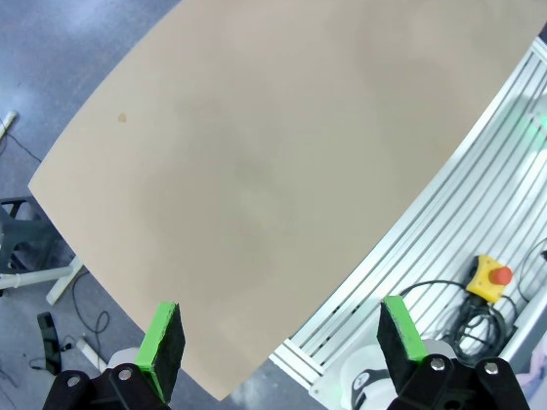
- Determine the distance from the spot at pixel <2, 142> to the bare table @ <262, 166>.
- 77.3 in.
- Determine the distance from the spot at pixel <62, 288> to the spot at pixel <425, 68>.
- 69.5 in.
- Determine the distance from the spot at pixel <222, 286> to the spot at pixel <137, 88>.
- 16.0 in.
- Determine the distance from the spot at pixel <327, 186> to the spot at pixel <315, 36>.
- 11.0 in.
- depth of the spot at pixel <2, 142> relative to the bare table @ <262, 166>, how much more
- 42.3 in.
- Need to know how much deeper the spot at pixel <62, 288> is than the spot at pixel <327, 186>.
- 37.1 in.
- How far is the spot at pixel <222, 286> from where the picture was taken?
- 23.1 in.
